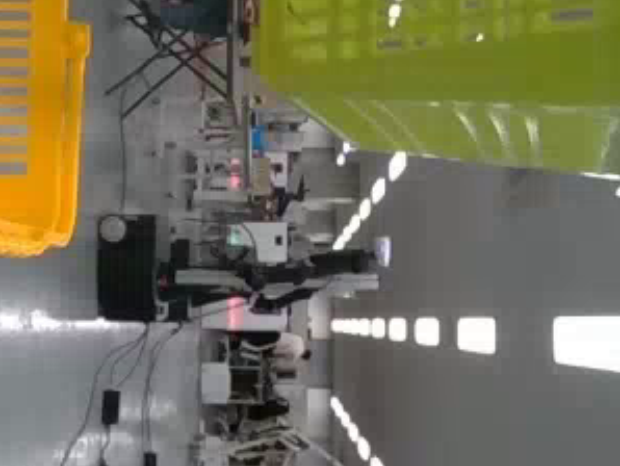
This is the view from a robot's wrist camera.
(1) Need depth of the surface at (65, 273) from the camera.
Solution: 3.73 m.
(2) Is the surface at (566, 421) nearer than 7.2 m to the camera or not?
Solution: Yes.
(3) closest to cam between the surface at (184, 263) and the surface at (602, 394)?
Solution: The surface at (602, 394).
